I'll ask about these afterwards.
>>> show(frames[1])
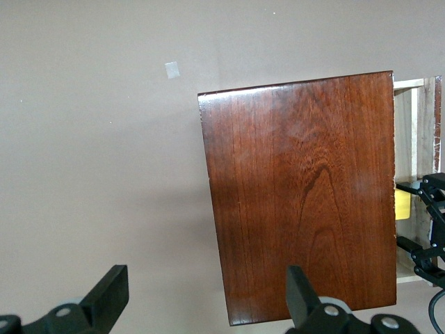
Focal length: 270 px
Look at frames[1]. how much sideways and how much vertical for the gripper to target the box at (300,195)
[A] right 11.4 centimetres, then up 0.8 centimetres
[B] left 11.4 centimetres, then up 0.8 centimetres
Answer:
[A]
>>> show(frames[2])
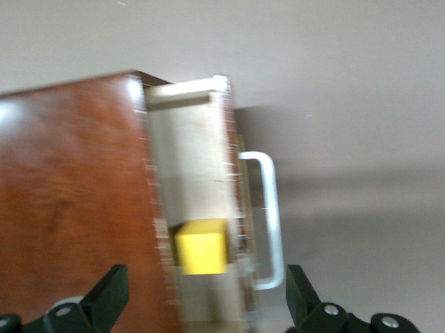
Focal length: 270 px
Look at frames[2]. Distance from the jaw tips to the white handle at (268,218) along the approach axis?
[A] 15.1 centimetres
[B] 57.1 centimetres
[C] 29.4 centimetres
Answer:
[C]
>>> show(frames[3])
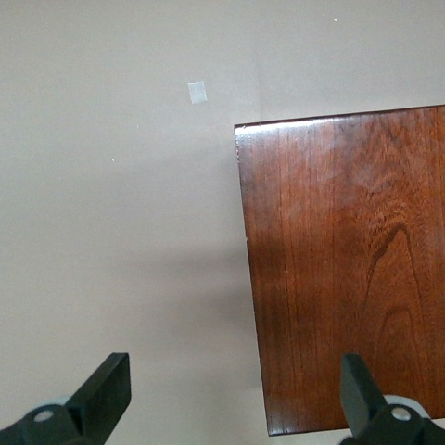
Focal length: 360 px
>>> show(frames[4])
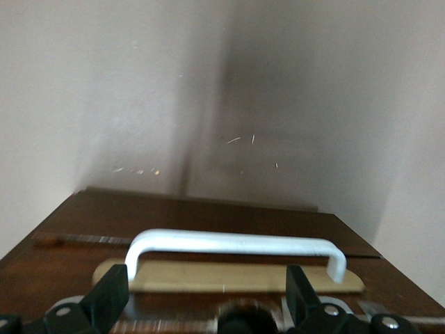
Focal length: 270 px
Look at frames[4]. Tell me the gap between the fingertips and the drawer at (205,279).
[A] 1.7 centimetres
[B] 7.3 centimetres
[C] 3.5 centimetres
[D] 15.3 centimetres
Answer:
[C]
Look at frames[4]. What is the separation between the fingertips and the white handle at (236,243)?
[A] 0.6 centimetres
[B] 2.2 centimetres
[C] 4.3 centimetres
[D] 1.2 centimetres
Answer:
[C]
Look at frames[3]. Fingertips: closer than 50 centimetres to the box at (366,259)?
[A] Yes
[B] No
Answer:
[A]
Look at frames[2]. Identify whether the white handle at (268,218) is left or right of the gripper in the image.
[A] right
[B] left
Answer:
[A]
